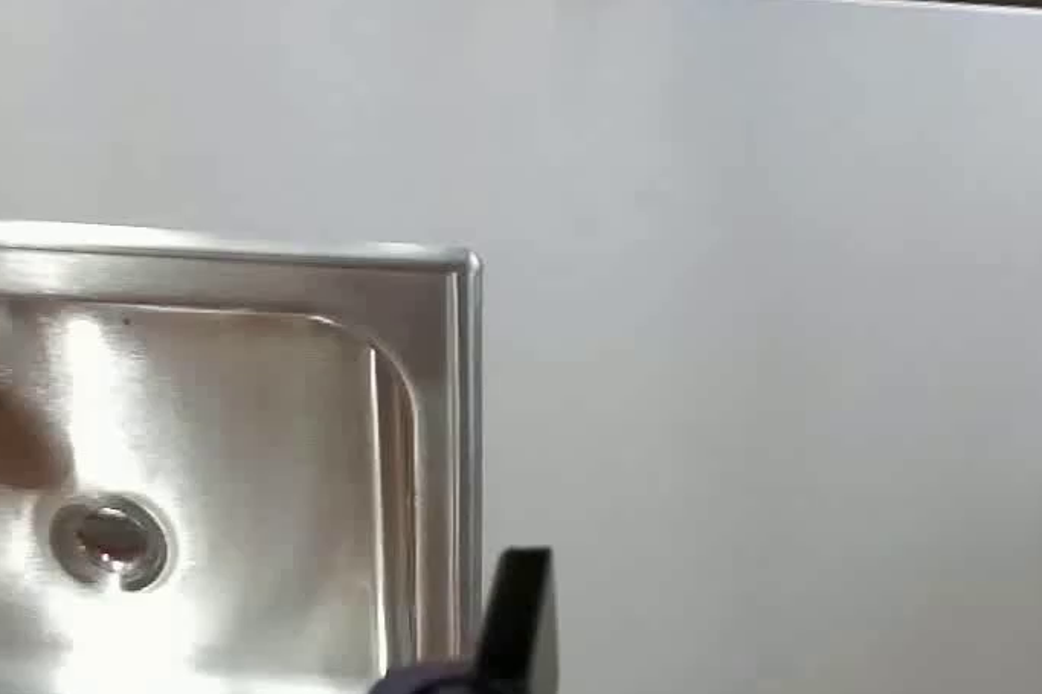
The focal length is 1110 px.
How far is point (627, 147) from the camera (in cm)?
47.1
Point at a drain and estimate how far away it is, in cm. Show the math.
Pixel: (109, 534)
Endpoints: (50, 533), (166, 550)
Size in pixels = √((166 - 50)² + (550 - 533)²) = 117 px
True size ≈ 6.9 cm
Depth = focal length · true size / size in pixels = 1110 · 6.9 / 117 = 65.5 cm
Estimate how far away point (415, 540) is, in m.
0.550
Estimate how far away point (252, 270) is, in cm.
49.0
